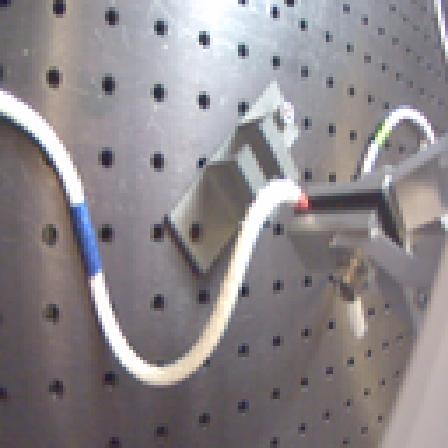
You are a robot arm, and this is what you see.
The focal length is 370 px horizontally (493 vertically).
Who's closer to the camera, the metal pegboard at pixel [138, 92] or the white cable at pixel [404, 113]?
The metal pegboard.
